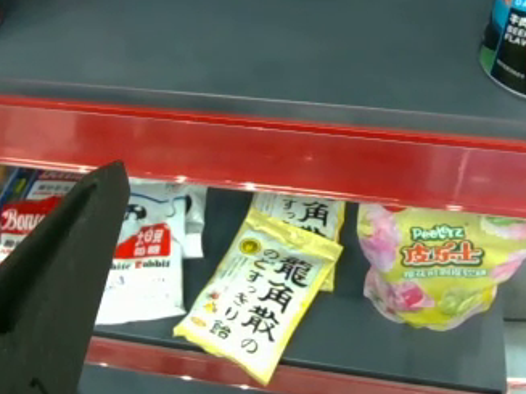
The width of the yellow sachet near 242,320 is 12.7 cm.
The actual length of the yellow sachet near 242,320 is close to 18.7 cm.
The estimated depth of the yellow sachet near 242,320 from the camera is 63.5 cm.
